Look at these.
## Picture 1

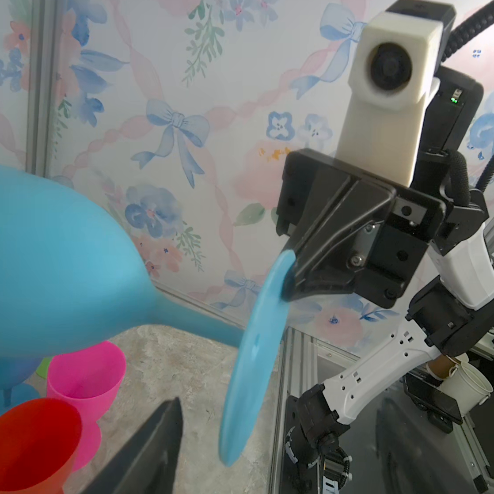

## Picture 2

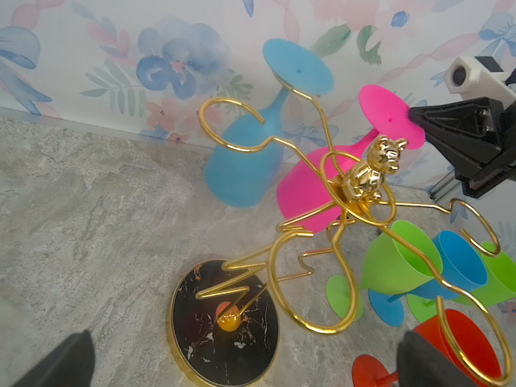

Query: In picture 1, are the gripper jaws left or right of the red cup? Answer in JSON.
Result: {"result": "right"}
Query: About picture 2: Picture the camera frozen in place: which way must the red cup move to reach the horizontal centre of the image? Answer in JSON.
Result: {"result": "left"}
